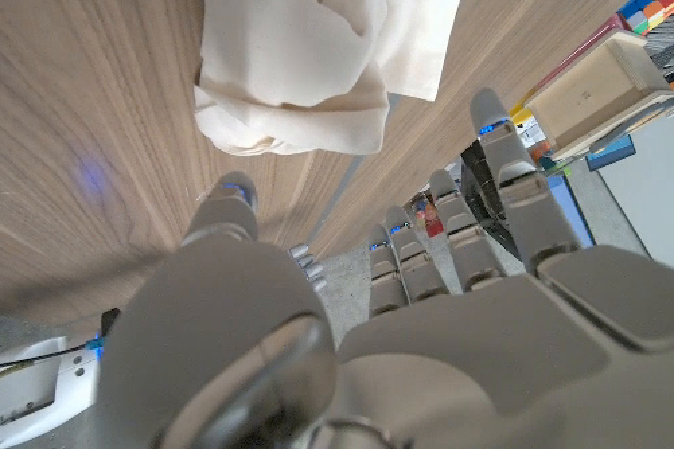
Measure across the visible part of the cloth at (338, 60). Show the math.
Actual span ~ 17.7 cm
Edges: (202, 60), (444, 60)
Span in the image = 444 - 202 = 242 px
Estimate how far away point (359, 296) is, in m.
1.010
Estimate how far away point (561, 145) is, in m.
0.503
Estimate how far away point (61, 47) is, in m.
0.158
